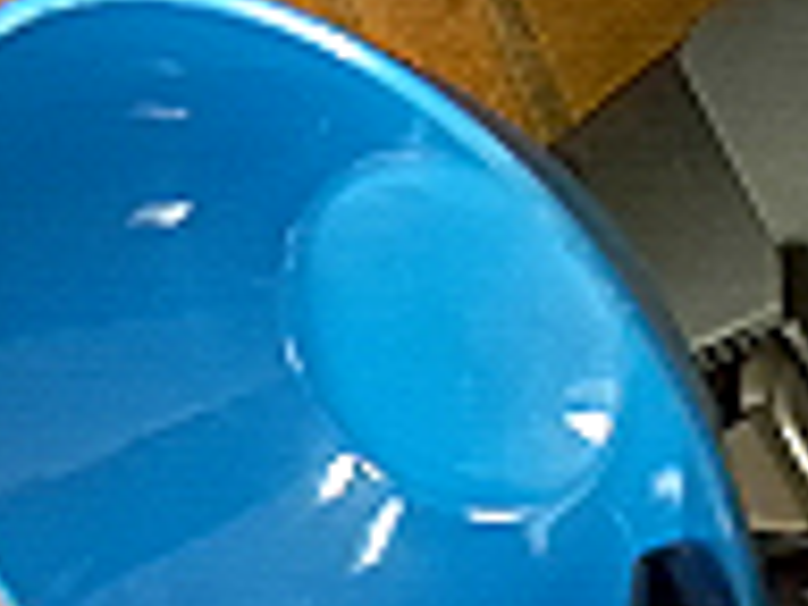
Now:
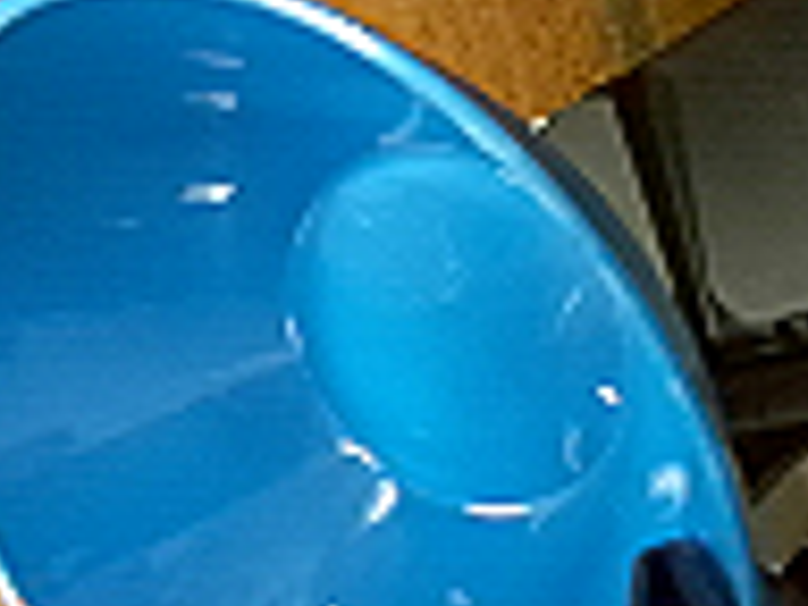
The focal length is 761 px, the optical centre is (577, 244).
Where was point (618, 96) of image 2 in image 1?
hidden
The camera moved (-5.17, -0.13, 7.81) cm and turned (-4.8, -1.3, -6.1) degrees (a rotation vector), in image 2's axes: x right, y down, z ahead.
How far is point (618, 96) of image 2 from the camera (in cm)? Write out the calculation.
Match in image 1: hidden, so can't triangulate
Depth by eye ≈ 61.3 cm
